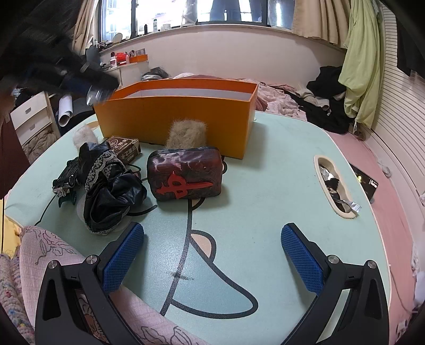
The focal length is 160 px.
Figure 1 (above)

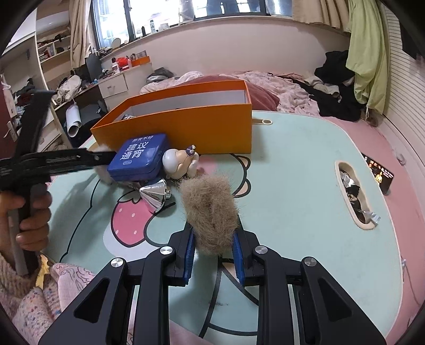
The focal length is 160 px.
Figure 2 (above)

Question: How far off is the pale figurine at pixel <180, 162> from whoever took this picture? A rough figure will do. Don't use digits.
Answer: One hundred sixty-four millimetres

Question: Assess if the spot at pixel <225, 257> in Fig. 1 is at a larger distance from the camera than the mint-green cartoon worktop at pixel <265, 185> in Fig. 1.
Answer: Nope

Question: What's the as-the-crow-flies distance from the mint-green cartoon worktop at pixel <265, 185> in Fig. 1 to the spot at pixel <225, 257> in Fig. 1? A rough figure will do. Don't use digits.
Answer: Eighty-one millimetres

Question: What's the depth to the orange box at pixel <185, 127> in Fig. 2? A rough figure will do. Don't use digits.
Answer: One hundred eighty-two millimetres

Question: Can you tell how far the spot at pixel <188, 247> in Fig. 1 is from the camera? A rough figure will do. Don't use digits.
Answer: One hundred seven millimetres

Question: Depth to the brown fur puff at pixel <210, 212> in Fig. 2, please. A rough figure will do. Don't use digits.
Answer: One hundred three millimetres

